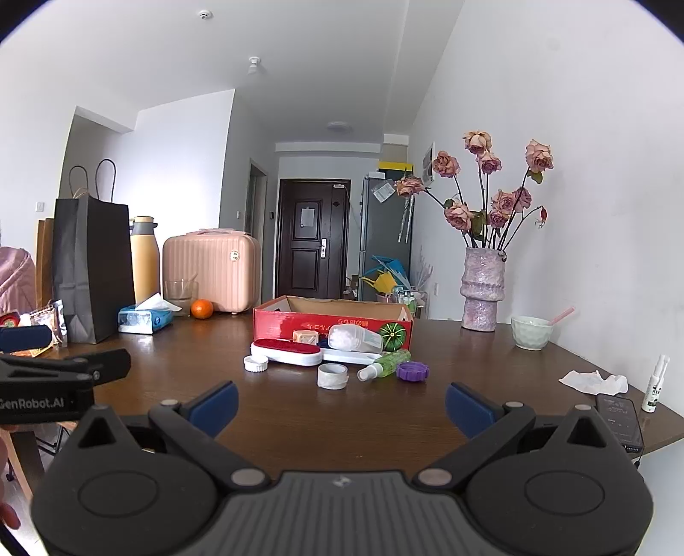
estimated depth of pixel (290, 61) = 223.2 cm.
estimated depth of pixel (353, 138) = 429.7 cm.
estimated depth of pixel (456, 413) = 12.1 cm.
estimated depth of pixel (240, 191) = 345.6 cm.
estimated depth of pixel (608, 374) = 48.8 cm.
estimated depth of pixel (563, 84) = 57.5 cm.
